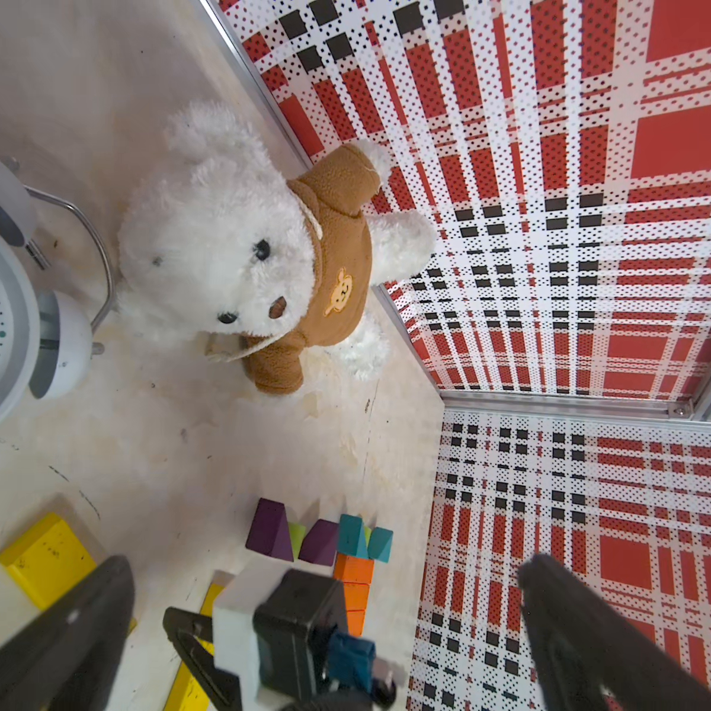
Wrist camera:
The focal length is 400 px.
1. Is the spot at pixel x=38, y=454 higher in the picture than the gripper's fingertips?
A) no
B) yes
B
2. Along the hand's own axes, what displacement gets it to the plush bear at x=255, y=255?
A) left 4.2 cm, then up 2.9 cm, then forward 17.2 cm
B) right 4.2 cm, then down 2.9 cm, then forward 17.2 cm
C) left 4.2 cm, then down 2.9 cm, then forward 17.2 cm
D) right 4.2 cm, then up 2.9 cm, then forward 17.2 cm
A
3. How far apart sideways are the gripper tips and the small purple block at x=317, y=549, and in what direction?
Left 0.8 cm
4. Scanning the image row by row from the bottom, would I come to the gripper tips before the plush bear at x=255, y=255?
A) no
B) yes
B
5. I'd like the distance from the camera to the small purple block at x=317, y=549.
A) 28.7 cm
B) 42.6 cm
B
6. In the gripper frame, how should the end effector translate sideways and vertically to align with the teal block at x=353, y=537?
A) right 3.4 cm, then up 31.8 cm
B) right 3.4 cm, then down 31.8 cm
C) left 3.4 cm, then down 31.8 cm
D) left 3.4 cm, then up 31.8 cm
B
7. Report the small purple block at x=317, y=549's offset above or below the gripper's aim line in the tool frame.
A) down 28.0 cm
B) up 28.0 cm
A
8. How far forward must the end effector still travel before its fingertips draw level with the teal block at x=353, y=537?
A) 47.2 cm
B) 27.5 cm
B
